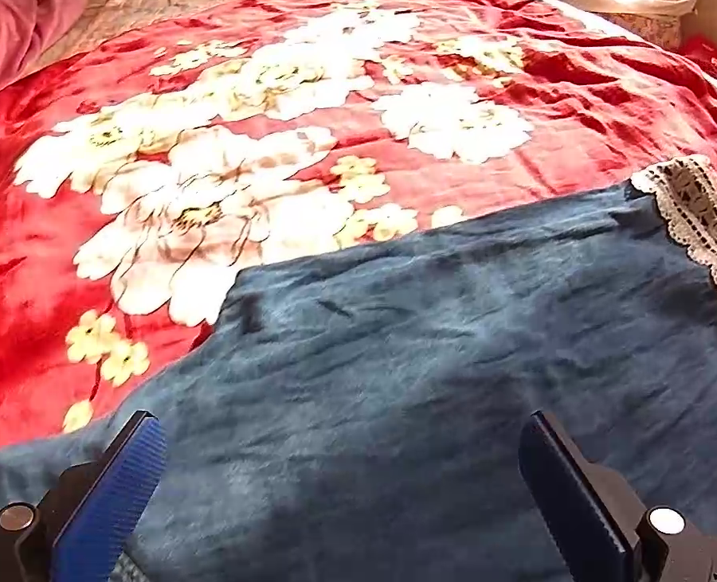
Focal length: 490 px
What's the range from the camera to the spot at (380, 558)? Round it. Reply in plain English.
The camera is 6 inches from the spot at (380, 558).
In this picture, how far from the camera is the spot at (592, 319)? Round it. Reply in plain English.
Maybe 8 inches.
I'm wondering how far the spot at (152, 291) is from the spot at (380, 558). Round it. Reply in plain English.
It's about 7 inches.
